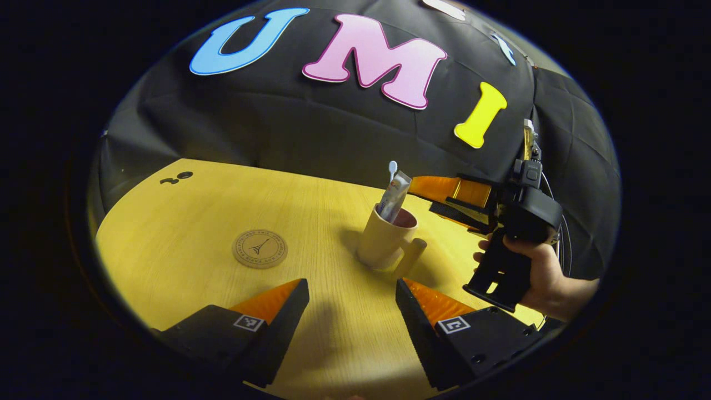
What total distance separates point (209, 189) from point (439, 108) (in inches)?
27.32

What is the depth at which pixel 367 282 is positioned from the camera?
0.839 feet

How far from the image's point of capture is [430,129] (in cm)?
48.1

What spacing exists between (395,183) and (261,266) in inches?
9.27

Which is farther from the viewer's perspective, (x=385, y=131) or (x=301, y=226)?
(x=385, y=131)

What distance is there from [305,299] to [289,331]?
2.12 inches

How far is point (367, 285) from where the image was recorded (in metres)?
0.249

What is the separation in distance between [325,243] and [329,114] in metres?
0.373

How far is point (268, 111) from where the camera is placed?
1.246ft

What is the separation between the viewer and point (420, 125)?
18.55 inches

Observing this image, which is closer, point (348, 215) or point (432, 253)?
point (432, 253)

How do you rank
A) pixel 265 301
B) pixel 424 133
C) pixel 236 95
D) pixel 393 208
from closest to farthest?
pixel 265 301, pixel 393 208, pixel 236 95, pixel 424 133

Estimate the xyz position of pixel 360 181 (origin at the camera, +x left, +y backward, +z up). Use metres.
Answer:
(-0.015, -0.589, 0.087)

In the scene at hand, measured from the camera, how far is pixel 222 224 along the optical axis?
26.1 cm

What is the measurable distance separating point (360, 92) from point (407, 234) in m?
0.418

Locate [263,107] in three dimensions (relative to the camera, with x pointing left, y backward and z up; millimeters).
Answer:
(253, -367, 299)

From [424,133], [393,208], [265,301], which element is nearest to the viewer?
[265,301]

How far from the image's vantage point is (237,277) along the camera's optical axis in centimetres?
18.7

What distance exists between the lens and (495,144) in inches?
20.73

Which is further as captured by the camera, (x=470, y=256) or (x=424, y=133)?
(x=424, y=133)

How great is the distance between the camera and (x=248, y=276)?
196 mm

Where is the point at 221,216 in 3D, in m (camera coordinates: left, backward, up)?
(0.267, -0.278, -0.027)

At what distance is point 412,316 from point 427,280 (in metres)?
0.222
